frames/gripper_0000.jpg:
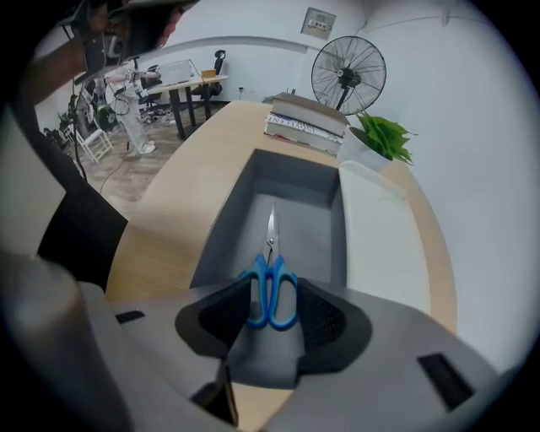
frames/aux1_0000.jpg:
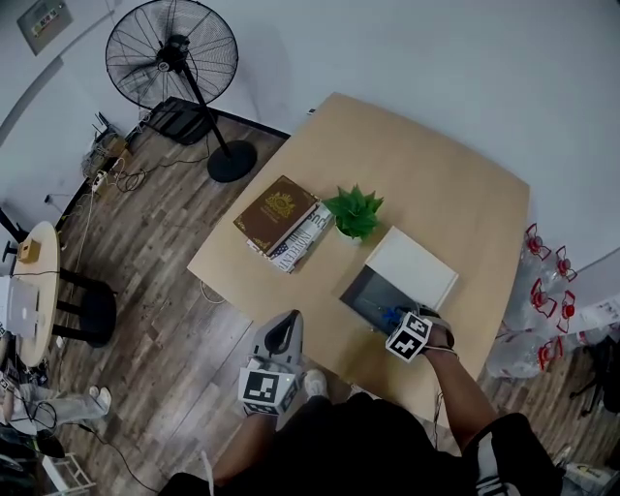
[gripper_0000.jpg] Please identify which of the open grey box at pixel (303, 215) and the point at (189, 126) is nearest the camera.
Weighing the open grey box at pixel (303, 215) against the point at (189, 126) for camera distance, the nearer is the open grey box at pixel (303, 215).

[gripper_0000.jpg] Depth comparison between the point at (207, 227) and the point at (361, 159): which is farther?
Between the point at (207, 227) and the point at (361, 159), the one lying at greater depth is the point at (361, 159).

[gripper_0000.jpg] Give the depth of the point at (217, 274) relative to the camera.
Seen from the camera, the point at (217, 274) lies at a depth of 0.119 m.

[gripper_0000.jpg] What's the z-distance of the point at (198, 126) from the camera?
Seen from the camera, the point at (198, 126) lies at a depth of 1.521 m.

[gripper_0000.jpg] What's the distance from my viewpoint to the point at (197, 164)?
Measured from the camera, the point at (197, 164) is 0.201 m away.

